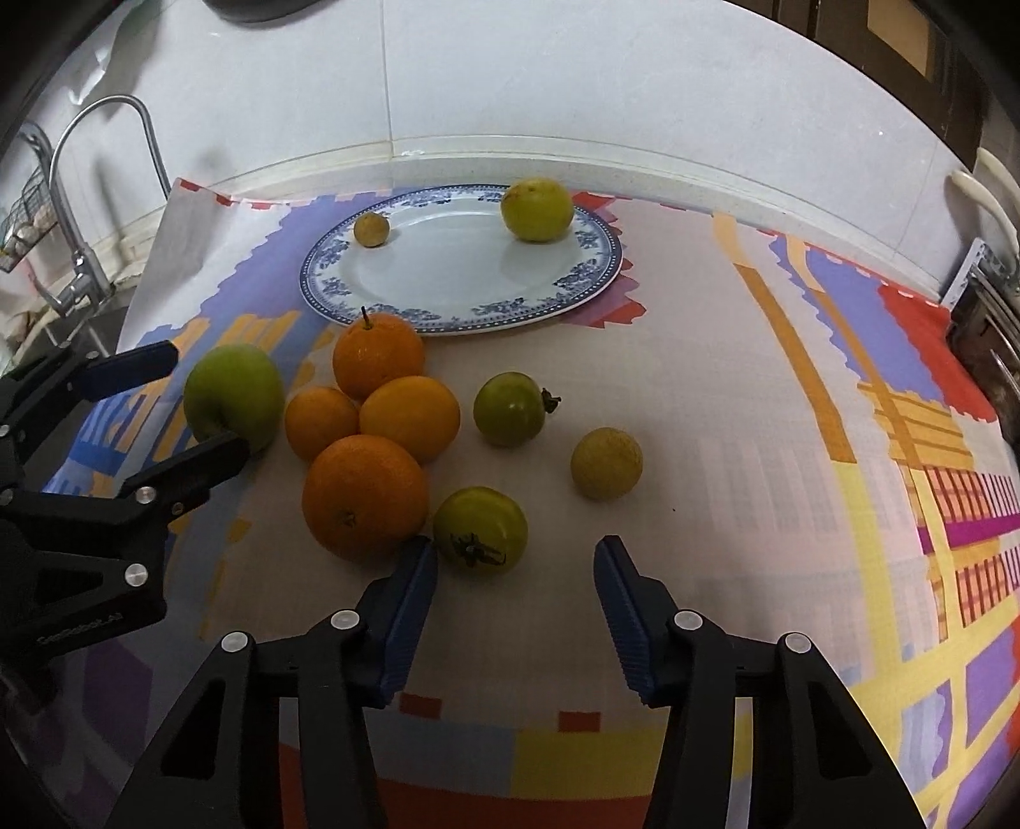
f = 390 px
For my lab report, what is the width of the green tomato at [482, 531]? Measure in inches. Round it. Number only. 1
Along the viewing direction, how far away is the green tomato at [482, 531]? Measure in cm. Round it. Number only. 11
